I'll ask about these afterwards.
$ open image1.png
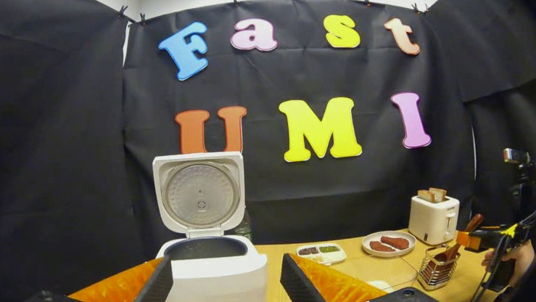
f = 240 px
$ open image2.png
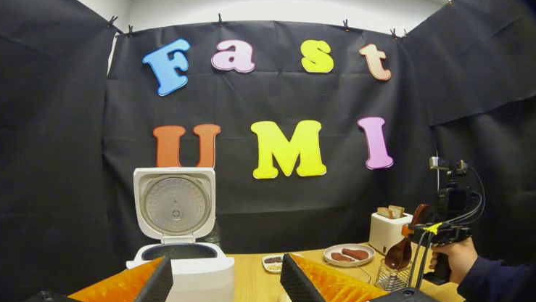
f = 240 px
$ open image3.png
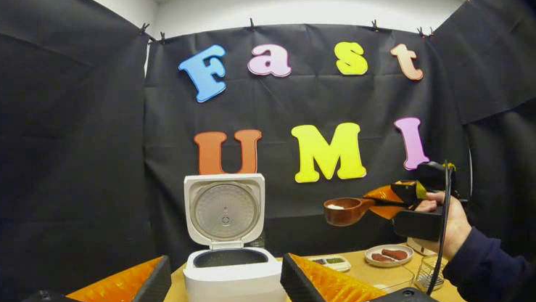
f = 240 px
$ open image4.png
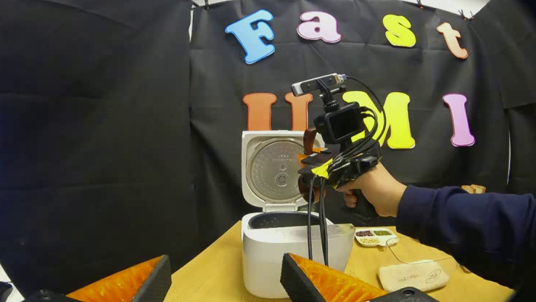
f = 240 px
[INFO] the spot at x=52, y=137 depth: 45.5 cm
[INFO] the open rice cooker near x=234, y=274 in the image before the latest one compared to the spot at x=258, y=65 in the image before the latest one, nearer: the open rice cooker near x=234, y=274 in the image before the latest one
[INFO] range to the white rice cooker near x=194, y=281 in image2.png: 33.1 cm
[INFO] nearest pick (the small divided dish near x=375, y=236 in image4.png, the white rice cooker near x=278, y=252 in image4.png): the white rice cooker
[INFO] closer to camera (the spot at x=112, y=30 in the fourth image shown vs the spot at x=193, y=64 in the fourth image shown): the spot at x=112, y=30 in the fourth image shown
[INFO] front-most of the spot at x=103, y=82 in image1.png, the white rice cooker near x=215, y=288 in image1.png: the white rice cooker near x=215, y=288 in image1.png
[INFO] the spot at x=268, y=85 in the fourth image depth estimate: 101.3 cm
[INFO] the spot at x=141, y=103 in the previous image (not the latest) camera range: 97.2 cm
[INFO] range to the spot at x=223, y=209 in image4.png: 98.1 cm
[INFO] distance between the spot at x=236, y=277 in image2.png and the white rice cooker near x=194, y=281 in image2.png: 31.9 cm
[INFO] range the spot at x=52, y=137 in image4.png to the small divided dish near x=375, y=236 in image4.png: 107.0 cm
